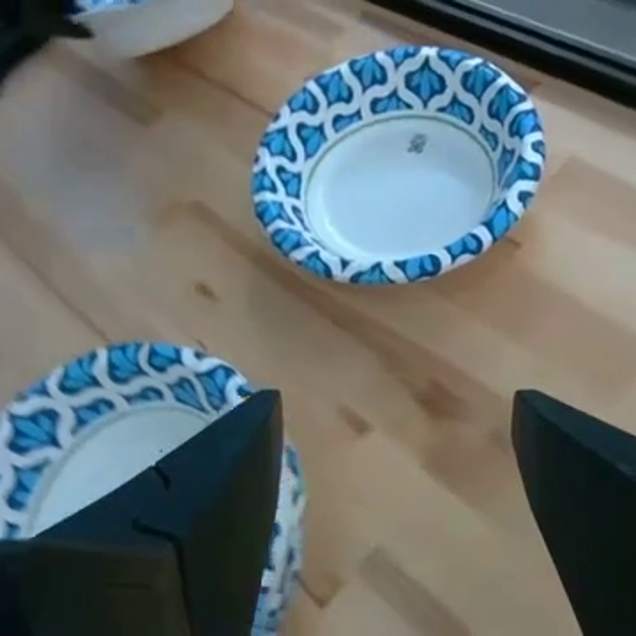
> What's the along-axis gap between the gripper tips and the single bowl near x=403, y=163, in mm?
roughly 320 millimeters
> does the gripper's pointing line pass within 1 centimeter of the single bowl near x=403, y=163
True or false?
false
